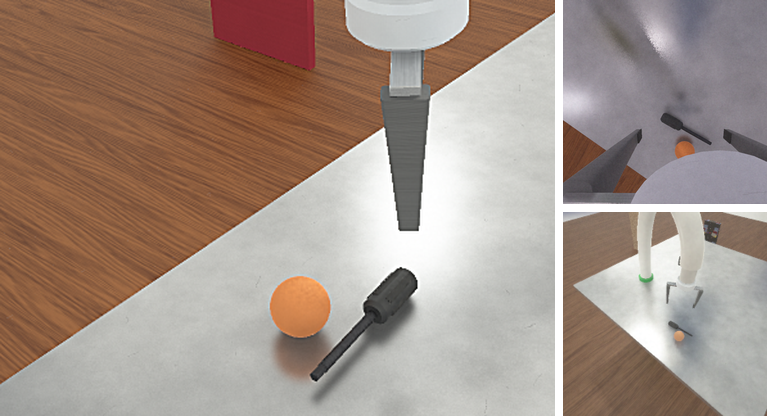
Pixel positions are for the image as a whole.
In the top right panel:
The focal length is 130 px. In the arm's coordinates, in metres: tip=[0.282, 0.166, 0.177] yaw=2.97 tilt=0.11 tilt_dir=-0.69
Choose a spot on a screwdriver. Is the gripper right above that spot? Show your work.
Screwdriver: at (679, 126)
Going straight down, the gripper lands at: (681, 116)
Error right in the image ~ -0.004 m
Error up in the image ~ -0.017 m
Image right, in the arm's axes = (cos(yaw), sin(yaw)) = (cos(2.97), sin(2.97)) = (-0.985, 0.171)
Image up, in the arm's axes = (-sin(yaw), cos(yaw)) = (-0.171, -0.985)
Move = error right * image right + error up * image up = -0.004 * (-0.985, 0.171) + (-0.017) * (-0.171, -0.985) = (0.007, 0.016) m
Goal = tip + move = (0.282, 0.166) + (0.007, 0.016) = (0.289, 0.182) m
Length of the move = sqrt(0.007**2 + 0.016**2) = 0.017 m
Lined up (within 0.02 m)? 0.017 < 0.02, so yes
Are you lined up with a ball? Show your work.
Ball: at (684, 149)
Going straight down, the gripper lands at: (681, 116)
Error right in the image ~ 0.006 m
Error up in the image ~ -0.060 m
Image right, in the arm's axes = (cos(yaw), sin(yaw)) = (cos(2.97), sin(2.97)) = (-0.985, 0.171)
Image up, in the arm's axes = (-sin(yaw), cos(yaw)) = (-0.171, -0.985)
Move = error right * image right + error up * image up = 0.006 * (-0.985, 0.171) + (-0.060) * (-0.171, -0.985) = (0.004, 0.060) m
Goal = tip + move = (0.282, 0.166) + (0.004, 0.060) = (0.286, 0.226) m
Length of the move = sqrt(0.004**2 + 0.060**2) = 0.060 m
Lined up (within 0.02 m)? 0.060 >= 0.02, so no
